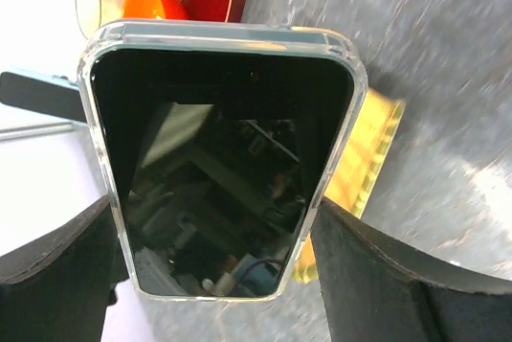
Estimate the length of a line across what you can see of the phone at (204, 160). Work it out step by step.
Actual size ~ 7.5 cm
Edges: (98, 158), (335, 163)
Size in the image = sqrt((335 - 98)**2 + (163 - 158)**2) = 237 px
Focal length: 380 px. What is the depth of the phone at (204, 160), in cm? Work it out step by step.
Distance = focal length * actual size / size in the image = 380 * 7.5 / 237 = 12.0 cm
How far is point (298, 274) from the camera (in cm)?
35.7
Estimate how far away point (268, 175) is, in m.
0.125
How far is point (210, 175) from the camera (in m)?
0.126
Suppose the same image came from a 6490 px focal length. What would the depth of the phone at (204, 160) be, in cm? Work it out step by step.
Distance = focal length * actual size / size in the image = 6490 * 7.5 / 237 = 205.4 cm
